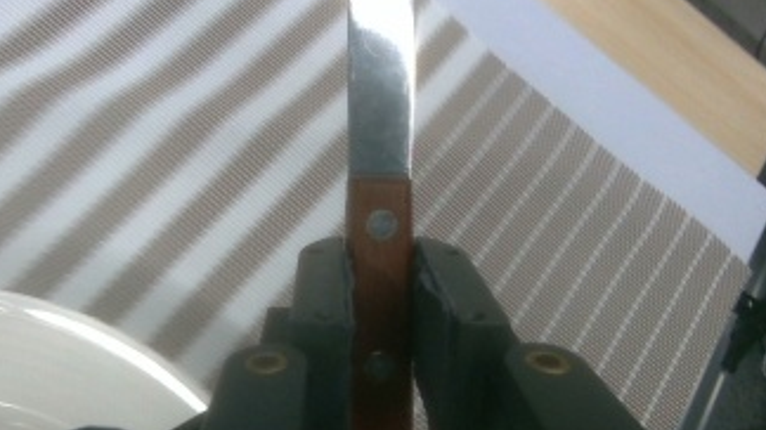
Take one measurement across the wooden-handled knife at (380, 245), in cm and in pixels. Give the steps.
Actual size ≈ 1.1 cm
Edges: (348, 245), (412, 246)
Apparent size = √((412 − 348)² + (246 − 245)²) = 64 px
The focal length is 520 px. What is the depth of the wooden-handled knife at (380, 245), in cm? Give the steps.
Distance = focal length × actual size ÷ apparent size = 520 × 1.1 ÷ 64 = 8.9 cm
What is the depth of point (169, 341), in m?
0.174
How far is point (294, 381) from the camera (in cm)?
6.5
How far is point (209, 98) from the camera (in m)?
0.200
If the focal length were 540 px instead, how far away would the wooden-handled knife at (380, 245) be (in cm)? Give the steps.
Distance = focal length × actual size ÷ apparent size = 540 × 1.1 ÷ 64 = 9.3 cm
